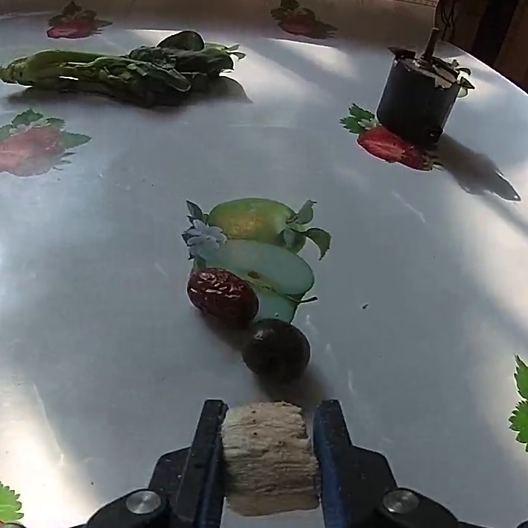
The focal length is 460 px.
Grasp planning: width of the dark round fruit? 2.5 cm
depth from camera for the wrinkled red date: 18.7 cm
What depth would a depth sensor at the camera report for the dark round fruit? 17.4 cm
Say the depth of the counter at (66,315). 18.7 cm
